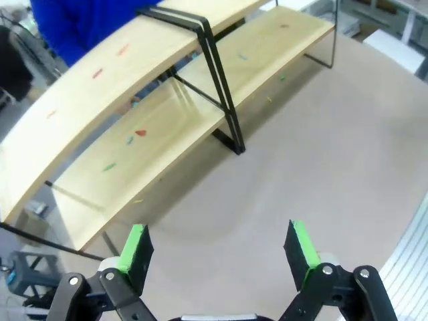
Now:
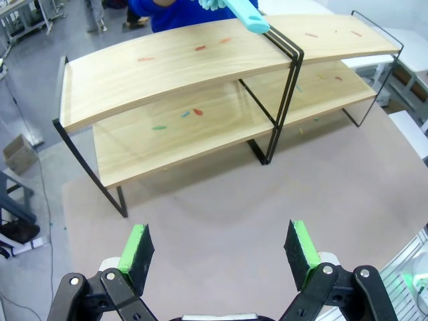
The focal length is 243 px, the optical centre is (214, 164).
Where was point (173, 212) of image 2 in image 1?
[164, 242]
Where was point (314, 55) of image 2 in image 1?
[224, 15]
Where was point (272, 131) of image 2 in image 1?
[226, 118]
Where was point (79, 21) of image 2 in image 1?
[36, 78]
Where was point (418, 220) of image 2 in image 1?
out of view
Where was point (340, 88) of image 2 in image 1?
[290, 36]
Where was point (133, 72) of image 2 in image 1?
[42, 134]
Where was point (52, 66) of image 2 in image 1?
hidden
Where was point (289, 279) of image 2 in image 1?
hidden
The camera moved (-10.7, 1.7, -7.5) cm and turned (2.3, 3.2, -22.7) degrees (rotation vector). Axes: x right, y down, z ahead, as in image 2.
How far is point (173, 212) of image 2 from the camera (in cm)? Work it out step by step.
Same point in image 1: (164, 242)
Lens distortion: too large to triangulate
Estimated depth ~ 59.6 cm
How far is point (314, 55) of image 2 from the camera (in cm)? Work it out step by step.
Same point in image 1: (224, 15)
Lens distortion: too large to triangulate
Estimated depth ~ 40.2 cm
